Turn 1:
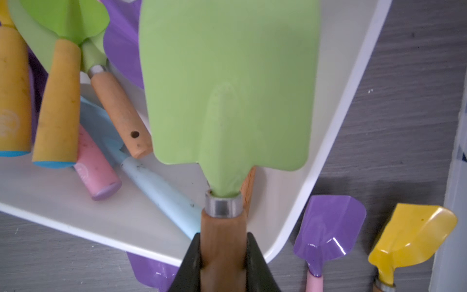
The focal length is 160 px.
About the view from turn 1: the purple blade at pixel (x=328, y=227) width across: 6.5cm
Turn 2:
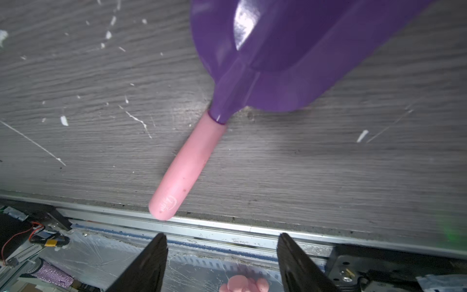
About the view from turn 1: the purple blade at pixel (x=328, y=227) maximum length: 10.0cm
